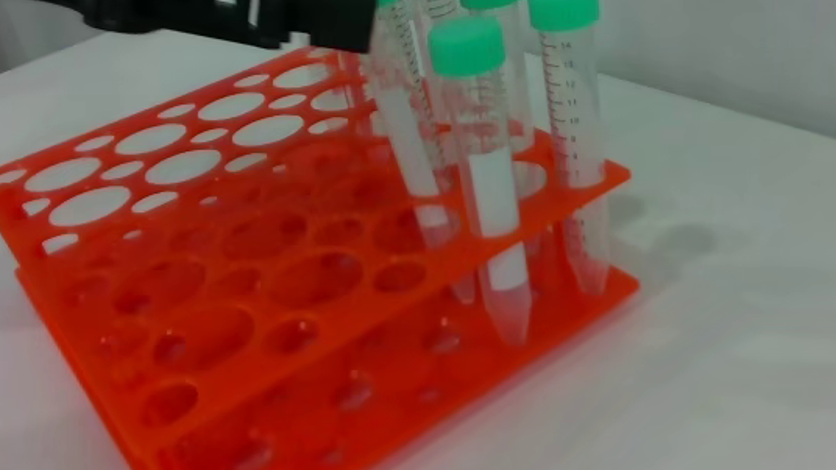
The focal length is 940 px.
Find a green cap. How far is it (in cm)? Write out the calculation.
Pixel: (465, 46)
Edges: (429, 53), (503, 41)
Size in pixels = √((503 - 429)² + (53 - 41)²) = 75 px
Actual size ≈ 2.1 cm
Distance = focal length · actual size / size in pixels = 940 · 2.1 / 75 = 26.3 cm
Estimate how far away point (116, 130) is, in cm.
40.0
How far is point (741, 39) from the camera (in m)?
0.439
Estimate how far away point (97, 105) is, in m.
0.556
